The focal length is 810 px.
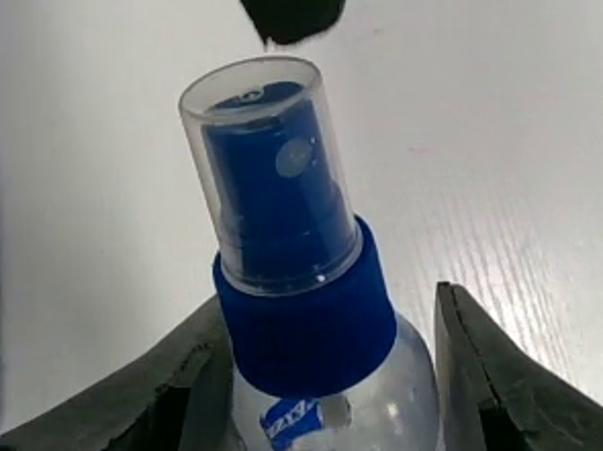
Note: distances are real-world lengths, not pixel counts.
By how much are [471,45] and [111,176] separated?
15.3 centimetres

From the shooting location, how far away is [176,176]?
31.2cm

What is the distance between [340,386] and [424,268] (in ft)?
0.716

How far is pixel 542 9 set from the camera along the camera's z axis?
13.10 inches

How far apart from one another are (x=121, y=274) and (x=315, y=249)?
222 mm

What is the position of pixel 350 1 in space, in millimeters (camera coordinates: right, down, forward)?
(20, -91, 324)

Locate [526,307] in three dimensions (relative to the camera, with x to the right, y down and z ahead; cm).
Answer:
(9.1, 3.3, 32.1)

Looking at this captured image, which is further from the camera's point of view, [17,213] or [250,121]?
[17,213]

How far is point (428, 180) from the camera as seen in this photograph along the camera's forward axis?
0.321 metres

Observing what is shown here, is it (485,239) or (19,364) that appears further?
(485,239)

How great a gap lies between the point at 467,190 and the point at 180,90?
0.120m

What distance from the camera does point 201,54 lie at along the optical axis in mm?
317

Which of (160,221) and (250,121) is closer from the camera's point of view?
(250,121)

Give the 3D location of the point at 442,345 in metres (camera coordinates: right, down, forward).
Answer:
(0.023, 0.019, 0.128)

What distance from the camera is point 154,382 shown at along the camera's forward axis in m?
0.099

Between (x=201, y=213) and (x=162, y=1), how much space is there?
3.32 inches

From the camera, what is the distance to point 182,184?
312 mm

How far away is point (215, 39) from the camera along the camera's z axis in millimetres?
318

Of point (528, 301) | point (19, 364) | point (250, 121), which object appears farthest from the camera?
point (528, 301)

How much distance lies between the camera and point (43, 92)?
310 millimetres

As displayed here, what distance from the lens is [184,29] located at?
0.317 m

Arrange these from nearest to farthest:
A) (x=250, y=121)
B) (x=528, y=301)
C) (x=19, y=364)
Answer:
(x=250, y=121) → (x=19, y=364) → (x=528, y=301)

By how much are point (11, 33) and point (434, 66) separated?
16.4 cm
